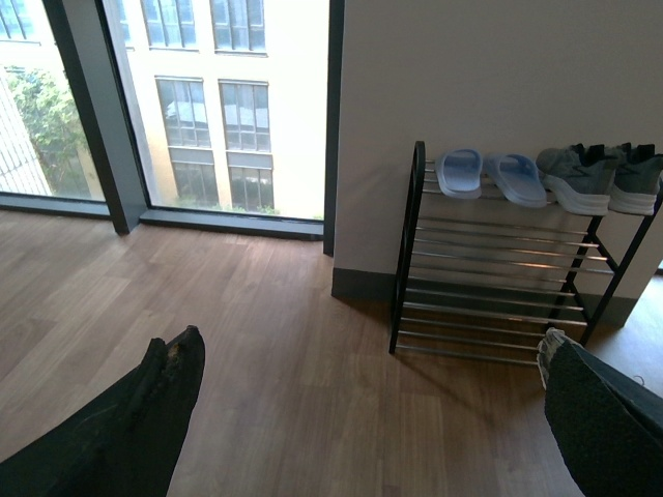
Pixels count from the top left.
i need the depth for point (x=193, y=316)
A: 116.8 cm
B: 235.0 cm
A
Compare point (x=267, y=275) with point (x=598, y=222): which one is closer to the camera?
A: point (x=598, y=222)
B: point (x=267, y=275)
A
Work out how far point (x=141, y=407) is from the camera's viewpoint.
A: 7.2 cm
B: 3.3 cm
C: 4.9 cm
A
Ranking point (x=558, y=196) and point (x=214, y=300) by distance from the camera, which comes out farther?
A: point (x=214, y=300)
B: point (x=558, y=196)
A
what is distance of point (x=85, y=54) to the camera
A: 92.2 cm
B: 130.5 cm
B
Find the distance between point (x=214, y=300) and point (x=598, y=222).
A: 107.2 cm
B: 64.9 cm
A
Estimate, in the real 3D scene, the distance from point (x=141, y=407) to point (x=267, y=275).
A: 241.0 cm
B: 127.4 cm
B
